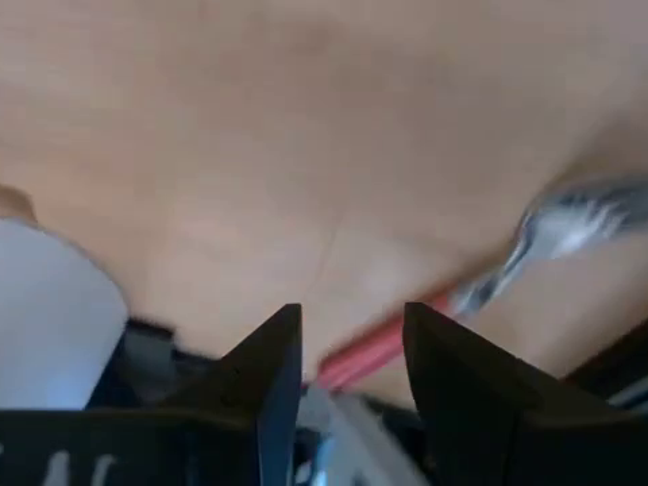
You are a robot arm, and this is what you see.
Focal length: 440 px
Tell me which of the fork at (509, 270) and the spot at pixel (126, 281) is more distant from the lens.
spot at pixel (126, 281)

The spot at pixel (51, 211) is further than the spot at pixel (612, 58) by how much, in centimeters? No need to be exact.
8

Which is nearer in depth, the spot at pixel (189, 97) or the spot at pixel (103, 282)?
spot at pixel (189, 97)

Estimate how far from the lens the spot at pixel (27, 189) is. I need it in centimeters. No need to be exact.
18

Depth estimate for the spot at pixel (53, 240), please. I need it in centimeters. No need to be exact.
19

